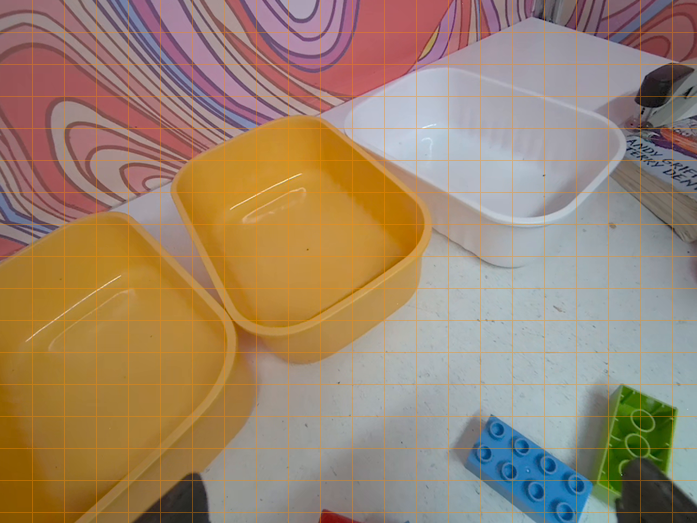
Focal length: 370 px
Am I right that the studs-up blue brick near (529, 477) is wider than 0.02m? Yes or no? yes
